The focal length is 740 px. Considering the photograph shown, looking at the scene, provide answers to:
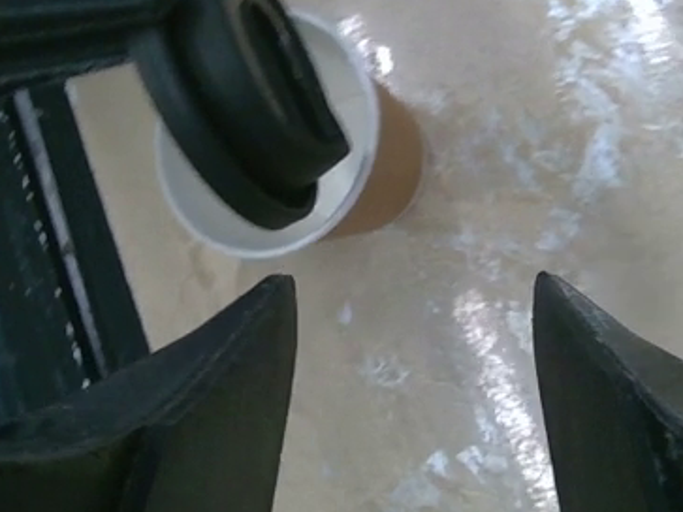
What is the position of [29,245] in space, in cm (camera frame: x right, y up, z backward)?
(-17.1, 0.6, -42.7)

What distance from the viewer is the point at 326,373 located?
0.350 metres

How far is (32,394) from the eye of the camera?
16.57 inches

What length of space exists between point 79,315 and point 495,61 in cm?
25.7

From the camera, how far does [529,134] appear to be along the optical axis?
1.013ft

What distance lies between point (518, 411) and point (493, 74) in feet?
0.476

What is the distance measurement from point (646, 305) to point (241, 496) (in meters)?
0.224

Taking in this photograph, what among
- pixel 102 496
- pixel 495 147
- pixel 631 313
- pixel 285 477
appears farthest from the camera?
pixel 285 477

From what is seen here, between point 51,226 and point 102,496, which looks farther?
point 51,226

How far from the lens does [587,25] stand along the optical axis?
0.298m

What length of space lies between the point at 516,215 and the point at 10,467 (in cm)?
27.9

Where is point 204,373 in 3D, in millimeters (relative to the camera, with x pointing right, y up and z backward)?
(-17, -15, -96)

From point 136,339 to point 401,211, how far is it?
6.36 inches

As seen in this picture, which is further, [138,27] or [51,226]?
[51,226]

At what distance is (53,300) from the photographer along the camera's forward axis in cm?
41.9

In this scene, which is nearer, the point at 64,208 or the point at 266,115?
the point at 266,115

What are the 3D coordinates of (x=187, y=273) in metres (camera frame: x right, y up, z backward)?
(-0.077, -0.008, -0.385)

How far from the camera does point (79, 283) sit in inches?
16.38

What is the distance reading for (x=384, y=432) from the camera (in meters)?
0.337

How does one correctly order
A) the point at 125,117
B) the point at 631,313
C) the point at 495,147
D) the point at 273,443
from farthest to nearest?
the point at 125,117, the point at 495,147, the point at 631,313, the point at 273,443

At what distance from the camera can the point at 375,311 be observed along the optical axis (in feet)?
1.113

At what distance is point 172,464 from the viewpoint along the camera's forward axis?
81 mm

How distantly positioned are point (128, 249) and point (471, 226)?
186 millimetres
